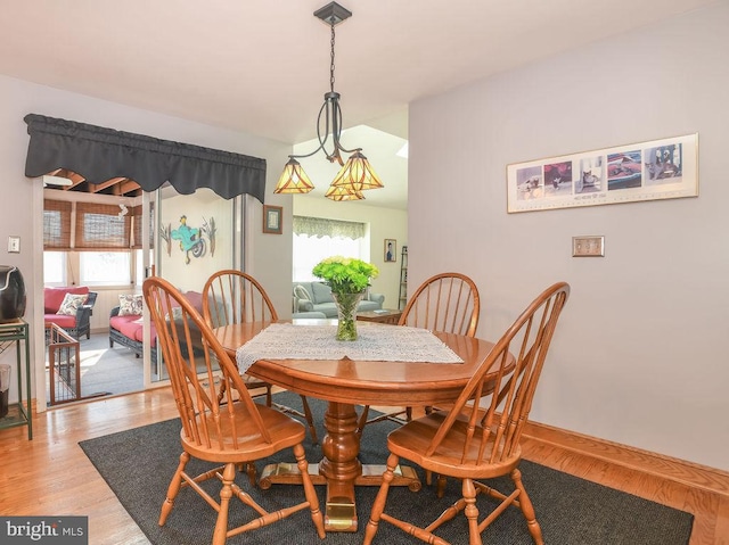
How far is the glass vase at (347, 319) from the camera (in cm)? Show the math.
Endpoints: (347, 292), (347, 341)
Physical size ≈ 21.4 cm
Size in the image = 341 - 292 = 49 px
Focal length ≈ 430 px
Depth = focal length · physical size / size in the image = 430 · 21.4 / 49 = 187.8 cm
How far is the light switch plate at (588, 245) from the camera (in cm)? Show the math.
Endpoints: (571, 246), (604, 246)
Physical size ≈ 18.5 cm
Size in the image = 604 - 571 = 33 px
Depth = focal length · physical size / size in the image = 430 · 18.5 / 33 = 241.1 cm
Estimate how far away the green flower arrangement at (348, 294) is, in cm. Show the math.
Endpoints: (344, 256), (344, 341)
Physical size ≈ 35.4 cm
Size in the image = 341 - 256 = 85 px
Depth = focal length · physical size / size in the image = 430 · 35.4 / 85 = 179.1 cm
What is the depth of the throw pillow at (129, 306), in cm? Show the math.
Endpoints: (119, 305), (143, 305)
Physical size ≈ 31.8 cm
Size in the image = 143 - 119 = 24 px
Depth = focal length · physical size / size in the image = 430 · 31.8 / 24 = 569.8 cm
